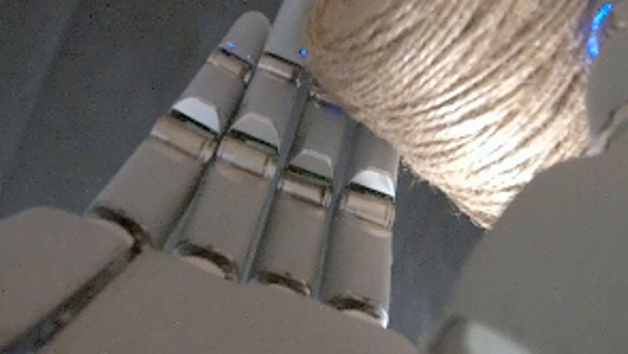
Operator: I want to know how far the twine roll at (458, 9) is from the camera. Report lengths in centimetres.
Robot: 9.9 centimetres
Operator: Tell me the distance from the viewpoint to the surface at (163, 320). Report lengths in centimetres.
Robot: 6.4 centimetres
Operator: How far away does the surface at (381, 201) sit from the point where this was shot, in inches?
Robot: 4.7 inches
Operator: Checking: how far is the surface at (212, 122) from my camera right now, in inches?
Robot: 4.3 inches
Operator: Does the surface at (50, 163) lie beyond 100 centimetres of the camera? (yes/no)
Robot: No
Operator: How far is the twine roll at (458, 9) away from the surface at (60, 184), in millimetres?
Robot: 403 millimetres
